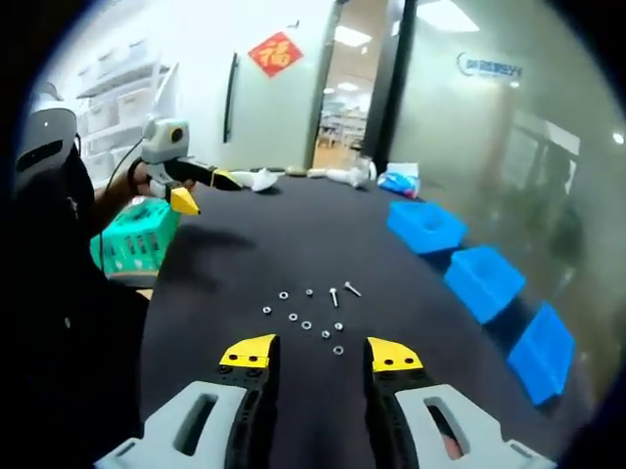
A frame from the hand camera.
Which is nearer in depth, the spot at pixel <327, 88> or the spot at pixel <384, 318>? the spot at pixel <384, 318>
Which is nearer in depth, the spot at pixel <245, 143> or the spot at pixel <158, 322>? the spot at pixel <158, 322>
Which is nearer in depth, the spot at pixel <403, 150> or the spot at pixel <226, 99>? the spot at pixel <403, 150>
Find the distance between the spot at pixel <172, 362> and the camera. 13.1 centimetres
Based on this photo, what's the distance between the spot at pixel <403, 150> and the spot at pixel <245, 143>? 129.9 centimetres
Tell me the distance between the spot at pixel <226, 99> and the spot at pixel <384, 318>. 174.8 centimetres
